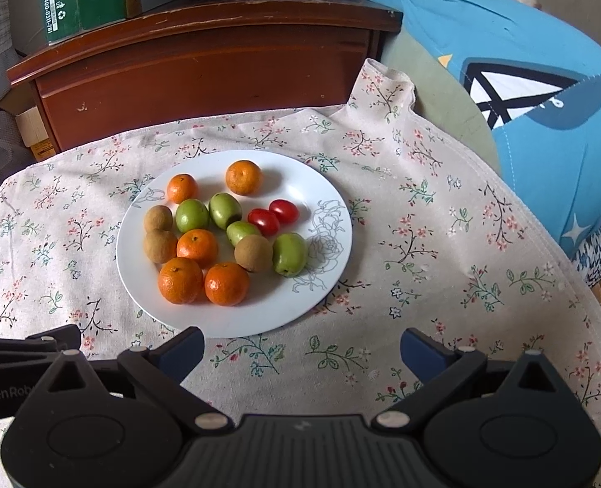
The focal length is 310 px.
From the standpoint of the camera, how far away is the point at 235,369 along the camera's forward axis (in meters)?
0.193

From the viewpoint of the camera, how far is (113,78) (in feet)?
0.914

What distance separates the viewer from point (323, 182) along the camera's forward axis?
29.3cm

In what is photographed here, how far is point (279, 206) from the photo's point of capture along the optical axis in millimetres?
262

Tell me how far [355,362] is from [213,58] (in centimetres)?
34.3

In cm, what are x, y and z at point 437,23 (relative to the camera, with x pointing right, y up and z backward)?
(13.5, 22.1, -22.6)

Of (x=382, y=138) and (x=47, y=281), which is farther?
(x=382, y=138)

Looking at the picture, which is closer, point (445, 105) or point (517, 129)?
point (517, 129)

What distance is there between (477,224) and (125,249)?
0.991 feet

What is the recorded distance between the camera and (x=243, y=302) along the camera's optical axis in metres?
0.215

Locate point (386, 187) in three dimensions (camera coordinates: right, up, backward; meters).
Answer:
(0.090, 0.060, -0.312)

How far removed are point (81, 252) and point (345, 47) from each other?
0.372m

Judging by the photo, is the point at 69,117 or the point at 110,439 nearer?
the point at 110,439

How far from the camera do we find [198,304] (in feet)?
0.685

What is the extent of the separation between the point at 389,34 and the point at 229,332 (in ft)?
1.279

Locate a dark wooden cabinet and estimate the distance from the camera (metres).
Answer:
(207,73), 0.316 metres

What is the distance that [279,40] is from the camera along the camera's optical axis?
30.1 centimetres

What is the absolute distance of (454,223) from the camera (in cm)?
27.4

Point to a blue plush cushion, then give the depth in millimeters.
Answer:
[534, 86], 149 millimeters

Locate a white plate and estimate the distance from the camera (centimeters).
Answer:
(330, 211), 27.2 centimeters
